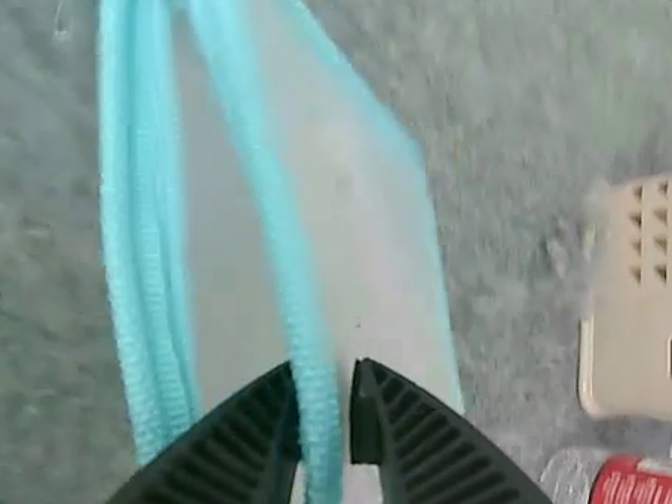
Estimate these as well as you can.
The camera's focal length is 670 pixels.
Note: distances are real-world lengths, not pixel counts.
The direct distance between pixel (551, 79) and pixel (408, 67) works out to 103 millimeters.
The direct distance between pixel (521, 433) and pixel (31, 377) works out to 229 millimeters.
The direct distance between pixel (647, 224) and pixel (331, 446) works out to 285 millimeters.
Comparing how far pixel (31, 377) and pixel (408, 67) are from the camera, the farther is pixel (408, 67).
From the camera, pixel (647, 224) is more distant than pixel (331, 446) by 226 millimeters.
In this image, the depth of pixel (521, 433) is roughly 335 millimeters.
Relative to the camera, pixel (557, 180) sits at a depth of 363 millimeters.
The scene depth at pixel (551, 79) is 365 millimeters.
